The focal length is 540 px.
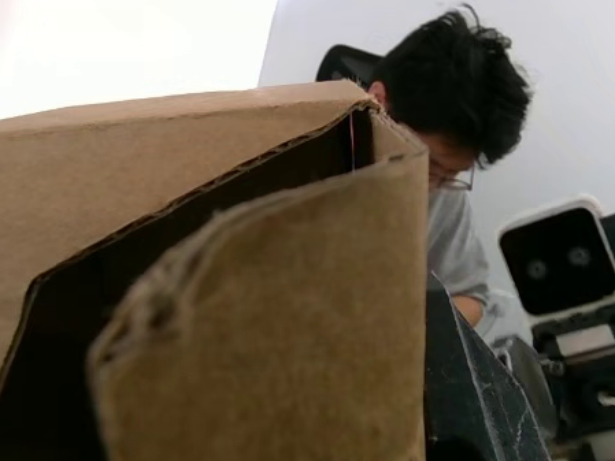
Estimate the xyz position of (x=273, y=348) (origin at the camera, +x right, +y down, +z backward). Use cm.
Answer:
(-0.3, 1.1, -5.3)

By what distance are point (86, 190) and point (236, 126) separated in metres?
0.016

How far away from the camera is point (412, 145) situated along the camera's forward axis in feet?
0.193

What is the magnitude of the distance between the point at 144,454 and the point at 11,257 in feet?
0.075

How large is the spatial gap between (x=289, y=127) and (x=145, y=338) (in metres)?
0.025

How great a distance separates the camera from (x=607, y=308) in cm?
21.5

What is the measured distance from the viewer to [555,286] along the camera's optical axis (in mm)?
229

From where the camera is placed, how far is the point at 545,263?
231mm

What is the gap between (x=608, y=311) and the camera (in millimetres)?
211

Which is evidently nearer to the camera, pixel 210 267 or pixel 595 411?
pixel 210 267

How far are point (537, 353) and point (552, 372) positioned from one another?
1.1 centimetres

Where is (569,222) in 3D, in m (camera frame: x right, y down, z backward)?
(0.112, -0.004, -0.228)

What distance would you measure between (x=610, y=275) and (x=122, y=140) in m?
0.222

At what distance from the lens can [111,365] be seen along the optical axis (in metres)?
0.047

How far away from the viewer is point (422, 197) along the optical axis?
60 millimetres

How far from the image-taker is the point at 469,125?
2.668 feet

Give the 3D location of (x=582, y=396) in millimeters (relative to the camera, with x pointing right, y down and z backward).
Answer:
(101, 61, -194)

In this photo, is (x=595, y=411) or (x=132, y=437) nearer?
(x=132, y=437)

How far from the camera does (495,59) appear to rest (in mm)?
802

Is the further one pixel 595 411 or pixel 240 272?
pixel 595 411
